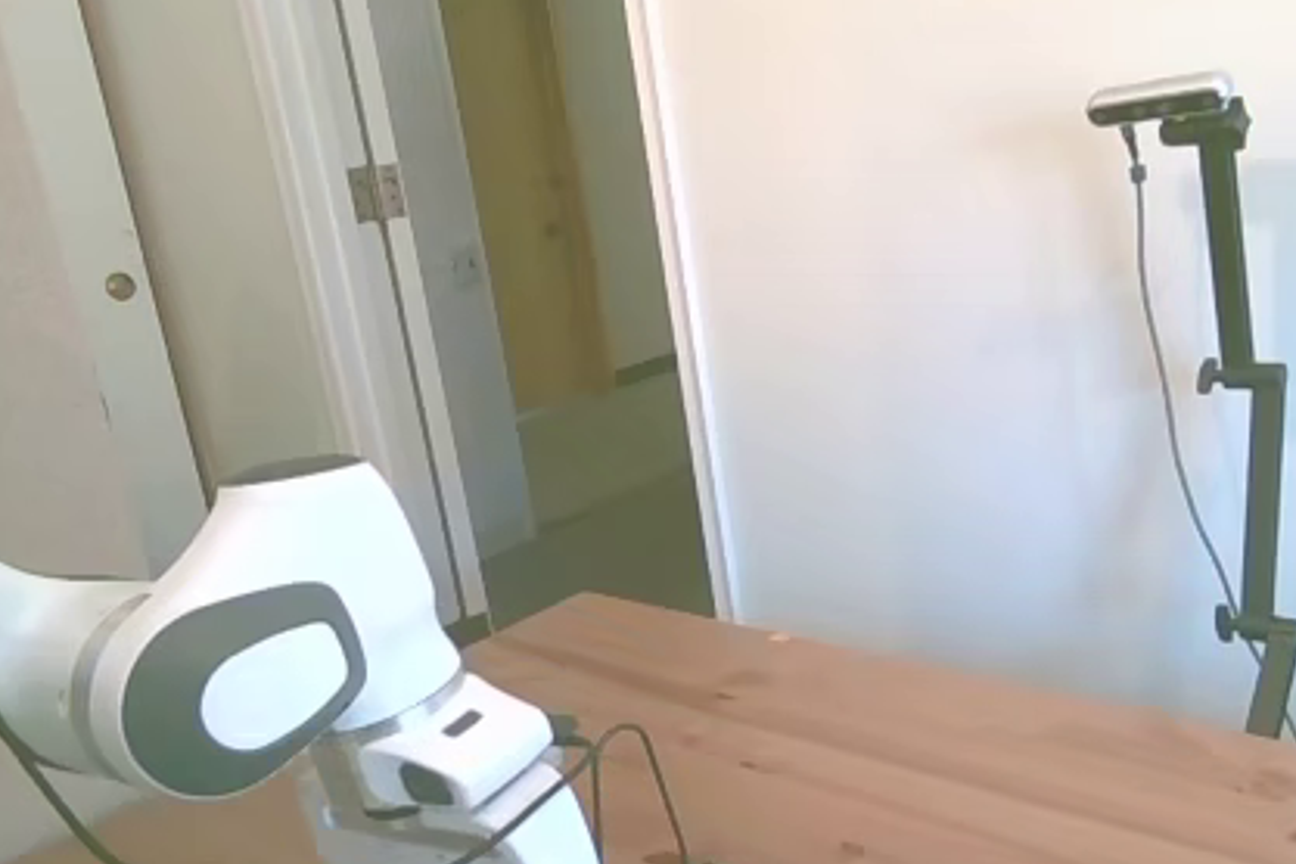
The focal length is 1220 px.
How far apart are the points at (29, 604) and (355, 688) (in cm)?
16.2
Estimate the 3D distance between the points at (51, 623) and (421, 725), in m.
0.177
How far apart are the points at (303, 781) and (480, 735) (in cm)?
15.5
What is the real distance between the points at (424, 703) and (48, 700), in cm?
16.6
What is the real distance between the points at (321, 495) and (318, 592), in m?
0.049
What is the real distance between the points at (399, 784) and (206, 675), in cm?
12.7
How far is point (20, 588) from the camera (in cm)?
57.8
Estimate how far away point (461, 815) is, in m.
0.603
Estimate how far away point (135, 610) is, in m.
0.543
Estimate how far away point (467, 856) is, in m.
0.631
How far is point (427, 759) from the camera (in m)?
0.596
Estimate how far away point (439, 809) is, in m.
0.610
